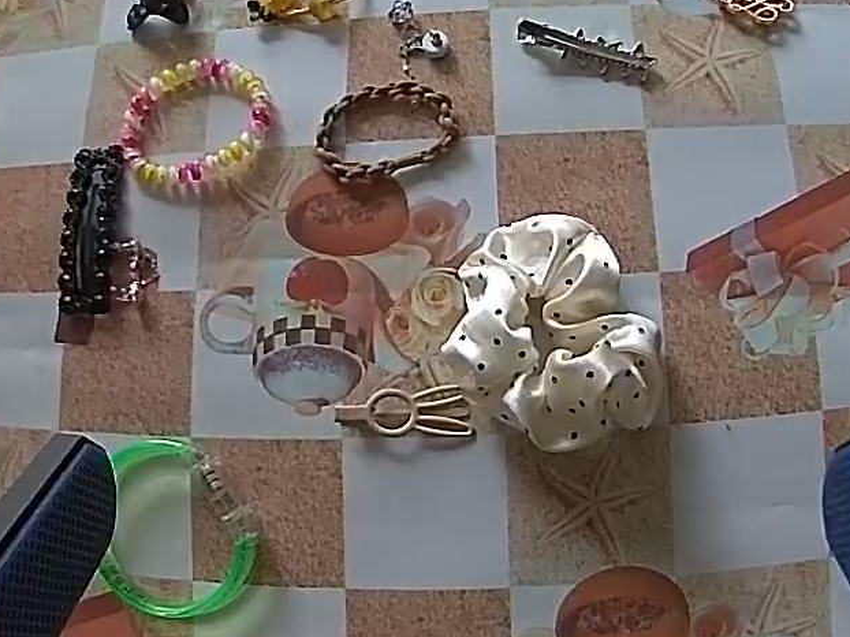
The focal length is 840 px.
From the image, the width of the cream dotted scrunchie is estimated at 6.8 cm.
